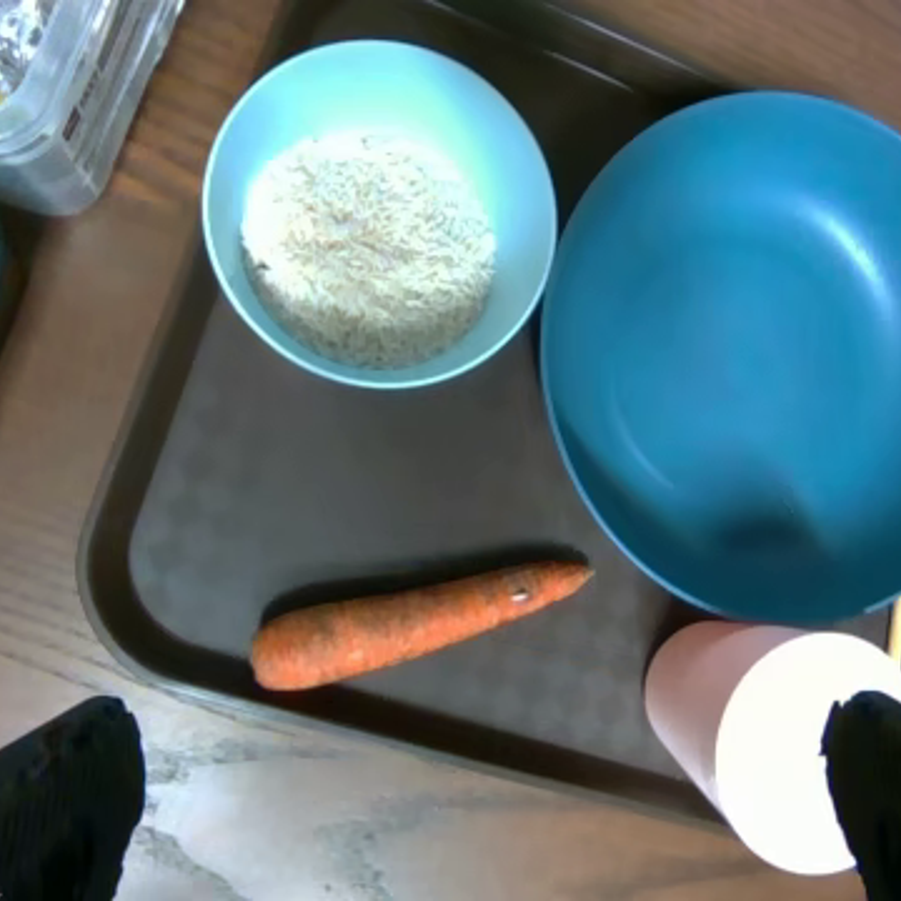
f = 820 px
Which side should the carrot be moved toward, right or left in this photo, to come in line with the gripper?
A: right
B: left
A
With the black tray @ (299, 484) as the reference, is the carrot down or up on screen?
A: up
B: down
B
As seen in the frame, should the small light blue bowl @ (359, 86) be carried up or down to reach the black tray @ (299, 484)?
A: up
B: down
B
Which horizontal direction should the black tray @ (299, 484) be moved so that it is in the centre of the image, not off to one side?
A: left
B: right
B
